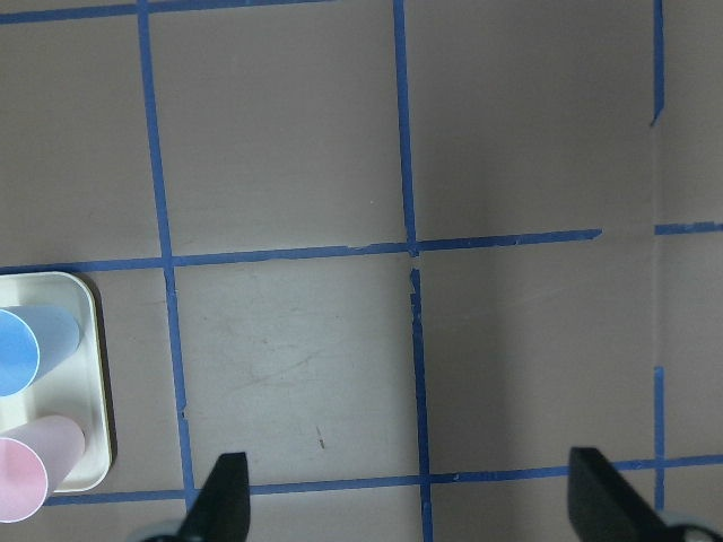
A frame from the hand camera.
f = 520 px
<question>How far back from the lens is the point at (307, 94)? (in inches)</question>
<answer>approximately 19.5 inches</answer>
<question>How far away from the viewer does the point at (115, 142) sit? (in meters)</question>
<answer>approximately 0.499 meters</answer>
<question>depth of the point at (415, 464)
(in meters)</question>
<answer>approximately 0.534 meters</answer>
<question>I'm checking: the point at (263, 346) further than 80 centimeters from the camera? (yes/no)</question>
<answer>no</answer>
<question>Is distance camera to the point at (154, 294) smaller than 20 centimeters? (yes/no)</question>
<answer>no</answer>
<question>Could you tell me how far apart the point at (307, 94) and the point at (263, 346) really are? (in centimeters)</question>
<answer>approximately 24.8 centimeters</answer>
